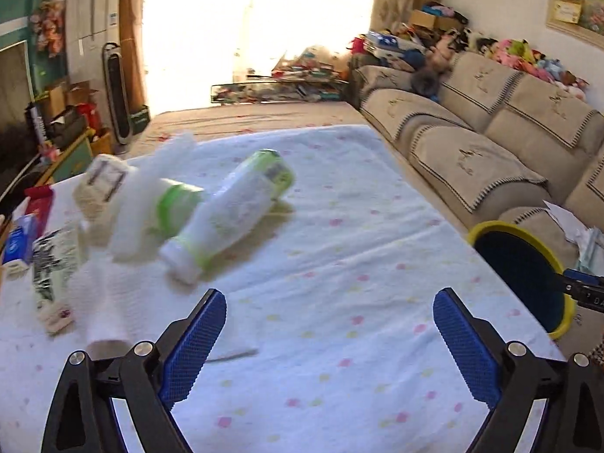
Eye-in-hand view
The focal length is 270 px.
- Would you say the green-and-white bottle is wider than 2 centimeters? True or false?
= true
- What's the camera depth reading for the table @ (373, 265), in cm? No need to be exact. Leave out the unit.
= 25
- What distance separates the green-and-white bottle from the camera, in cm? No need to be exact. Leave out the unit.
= 22
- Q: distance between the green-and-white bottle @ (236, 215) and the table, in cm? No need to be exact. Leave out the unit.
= 13
